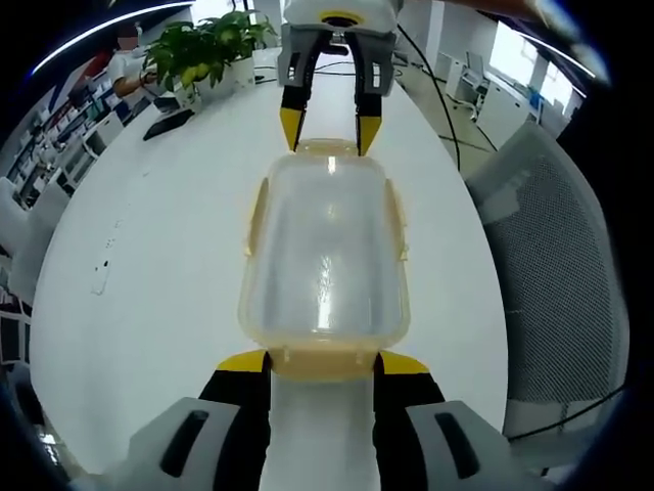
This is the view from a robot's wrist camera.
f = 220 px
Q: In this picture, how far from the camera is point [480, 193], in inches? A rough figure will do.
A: 11
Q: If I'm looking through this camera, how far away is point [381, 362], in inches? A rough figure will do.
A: 4
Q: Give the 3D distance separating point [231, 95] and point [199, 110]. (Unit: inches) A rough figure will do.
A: 4
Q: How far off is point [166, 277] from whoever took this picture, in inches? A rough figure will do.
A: 8
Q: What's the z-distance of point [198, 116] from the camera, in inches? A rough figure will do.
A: 17
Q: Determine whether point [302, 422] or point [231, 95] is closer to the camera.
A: point [302, 422]
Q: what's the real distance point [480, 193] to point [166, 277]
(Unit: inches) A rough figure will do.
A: 18
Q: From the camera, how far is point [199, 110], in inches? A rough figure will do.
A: 18
